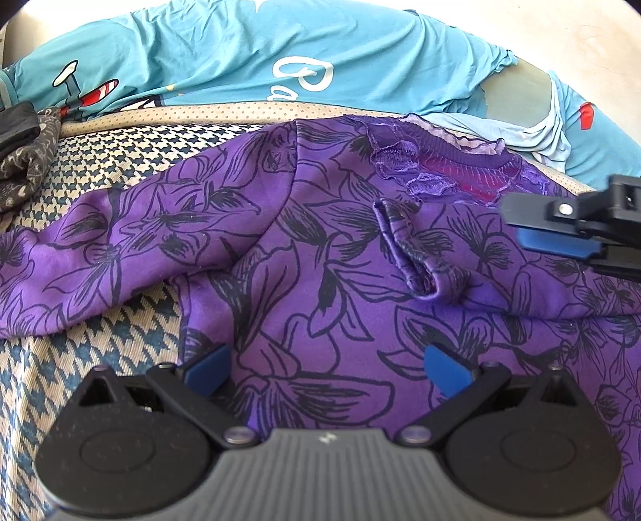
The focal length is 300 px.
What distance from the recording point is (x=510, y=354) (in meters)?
0.168

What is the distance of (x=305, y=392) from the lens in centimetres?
14.6

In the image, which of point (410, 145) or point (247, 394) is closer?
point (247, 394)

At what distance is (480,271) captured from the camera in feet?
0.656

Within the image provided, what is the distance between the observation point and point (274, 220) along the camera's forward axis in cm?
20.1

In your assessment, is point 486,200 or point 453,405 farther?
point 486,200

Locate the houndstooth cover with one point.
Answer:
(120, 309)

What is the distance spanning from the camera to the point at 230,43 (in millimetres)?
271

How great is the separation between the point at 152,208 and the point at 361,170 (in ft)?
0.592

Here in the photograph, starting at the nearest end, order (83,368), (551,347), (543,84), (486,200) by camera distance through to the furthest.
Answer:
(83,368)
(551,347)
(486,200)
(543,84)

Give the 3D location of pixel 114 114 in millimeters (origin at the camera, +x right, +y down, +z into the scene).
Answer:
(-291, -220, 285)

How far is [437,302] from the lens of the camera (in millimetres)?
183

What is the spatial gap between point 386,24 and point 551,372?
0.400 m

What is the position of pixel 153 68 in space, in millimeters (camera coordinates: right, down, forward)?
(-230, -273, 272)

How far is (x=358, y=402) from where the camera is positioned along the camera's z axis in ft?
0.483

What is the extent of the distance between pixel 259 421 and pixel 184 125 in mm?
346

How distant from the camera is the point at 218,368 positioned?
0.394ft

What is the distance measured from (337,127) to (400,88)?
5.44 inches
